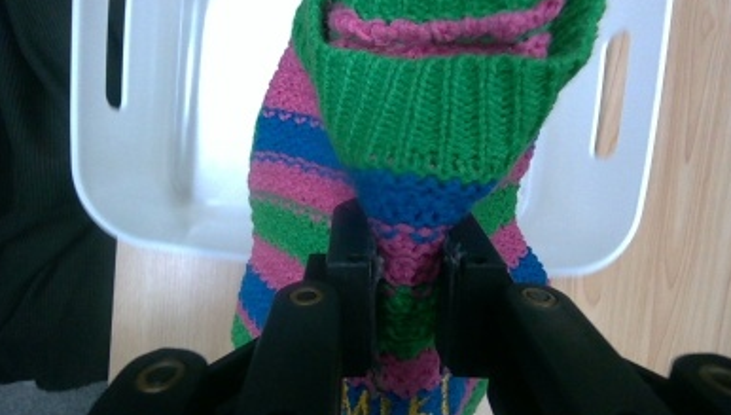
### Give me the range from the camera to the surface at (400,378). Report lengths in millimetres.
90 mm

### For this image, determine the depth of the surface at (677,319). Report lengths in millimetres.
329 mm

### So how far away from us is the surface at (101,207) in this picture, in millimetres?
183 mm

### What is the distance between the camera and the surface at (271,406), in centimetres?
4.9 cm

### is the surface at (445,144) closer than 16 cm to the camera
yes

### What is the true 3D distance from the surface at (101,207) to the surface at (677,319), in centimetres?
40.5 cm

